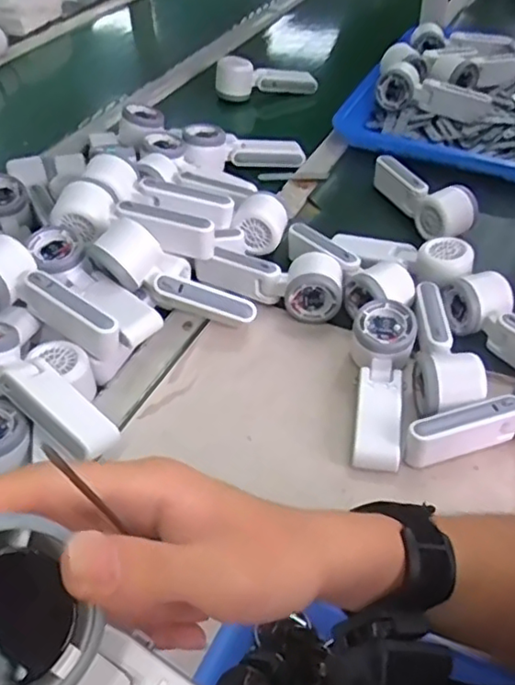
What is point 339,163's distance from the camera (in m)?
0.851

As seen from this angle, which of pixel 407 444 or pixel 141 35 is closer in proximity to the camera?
pixel 407 444

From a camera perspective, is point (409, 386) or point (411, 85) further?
point (411, 85)

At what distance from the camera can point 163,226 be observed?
640 millimetres

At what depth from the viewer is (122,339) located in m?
0.567

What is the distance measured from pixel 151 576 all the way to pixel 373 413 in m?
0.364

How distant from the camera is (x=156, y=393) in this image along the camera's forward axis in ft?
1.905

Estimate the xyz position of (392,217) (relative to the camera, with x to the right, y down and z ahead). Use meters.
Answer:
(0.172, -0.157, 0.796)

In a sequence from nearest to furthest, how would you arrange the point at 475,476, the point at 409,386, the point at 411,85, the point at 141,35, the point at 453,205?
the point at 475,476, the point at 409,386, the point at 453,205, the point at 411,85, the point at 141,35

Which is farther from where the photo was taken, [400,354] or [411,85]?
[411,85]

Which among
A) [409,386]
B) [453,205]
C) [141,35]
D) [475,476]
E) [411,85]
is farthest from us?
[141,35]

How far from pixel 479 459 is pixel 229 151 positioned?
542 millimetres

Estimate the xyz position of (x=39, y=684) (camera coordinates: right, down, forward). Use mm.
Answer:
(-63, 99, 173)

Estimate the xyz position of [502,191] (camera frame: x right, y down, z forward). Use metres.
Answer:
(0.323, -0.198, 0.824)

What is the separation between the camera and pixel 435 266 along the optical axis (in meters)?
0.648

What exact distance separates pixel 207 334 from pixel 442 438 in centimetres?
25.4

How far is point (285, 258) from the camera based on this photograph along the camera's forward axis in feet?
2.420

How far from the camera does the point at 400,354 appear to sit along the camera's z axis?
570mm

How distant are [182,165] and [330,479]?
50.0cm

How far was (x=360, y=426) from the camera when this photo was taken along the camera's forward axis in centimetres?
51.9

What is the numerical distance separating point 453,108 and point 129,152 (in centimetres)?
46.7

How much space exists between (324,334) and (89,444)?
27.0cm

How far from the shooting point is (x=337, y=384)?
0.587 meters
